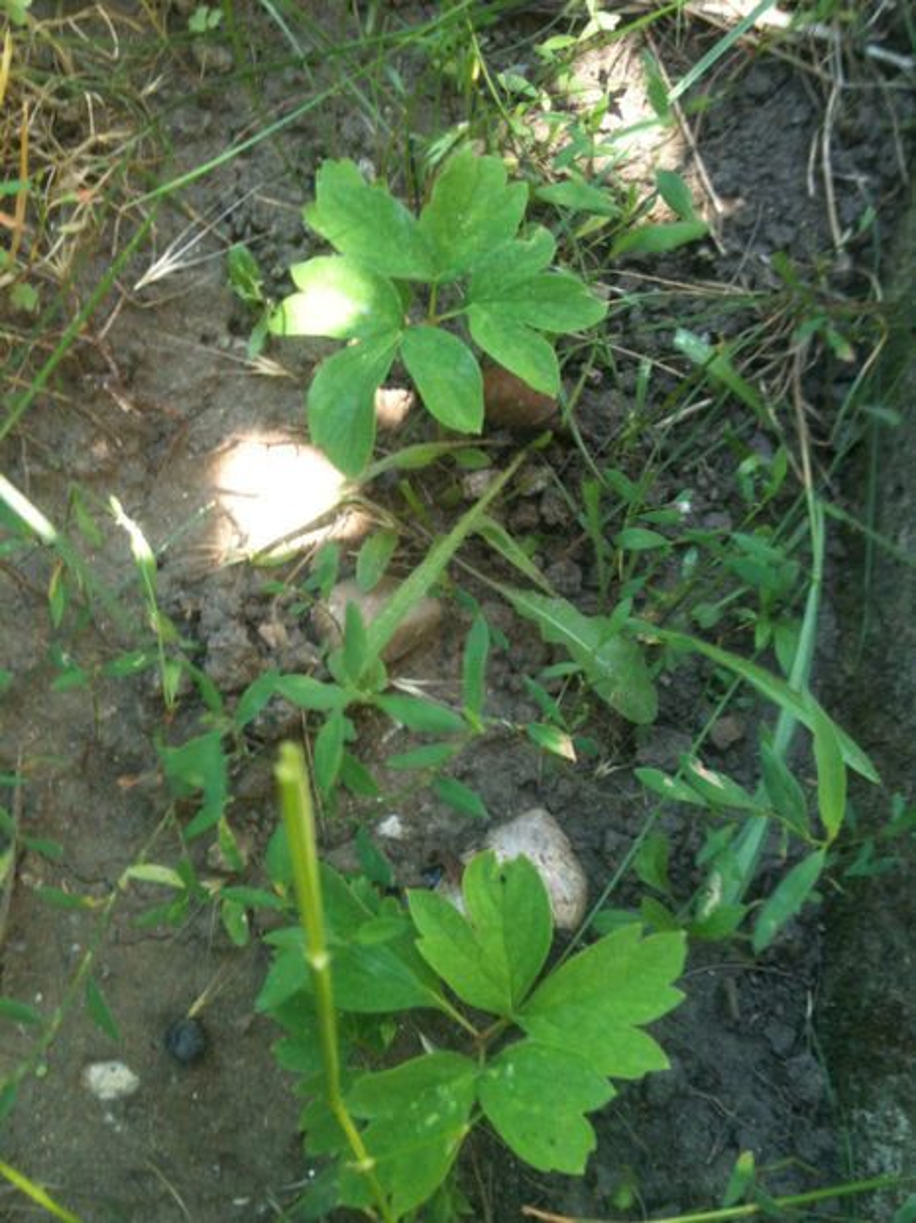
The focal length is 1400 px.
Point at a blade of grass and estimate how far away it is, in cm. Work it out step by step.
Position in the image: (433, 565)
Endpoints: (368, 649), (533, 443)
Span in the image = sqrt((533 - 368)^2 + (649 - 443)^2) = 264 px
Physical span ≈ 7.9 cm
Distance = focal length * physical span / span in the image = 1400 * 7.9 / 264 = 41.9 cm
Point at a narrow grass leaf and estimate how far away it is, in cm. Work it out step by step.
Position in the image: (771, 693)
Endpoints: (647, 624), (877, 775)
Span in the image = sqrt((877 - 647)^2 + (775 - 624)^2) = 275 px
Physical span ≈ 8.1 cm
Distance = focal length * physical span / span in the image = 1400 * 8.1 / 275 = 41.2 cm
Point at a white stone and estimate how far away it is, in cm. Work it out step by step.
Position in the image: (543, 858)
Endpoints: (486, 842), (586, 885)
Span in the image = sqrt((586 - 486)^2 + (885 - 842)^2) = 109 px
Physical span ≈ 3.2 cm
Distance = focal length * physical span / span in the image = 1400 * 3.2 / 109 = 41.1 cm
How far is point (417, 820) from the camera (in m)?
0.424
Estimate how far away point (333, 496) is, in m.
0.451
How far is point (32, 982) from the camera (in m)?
0.411
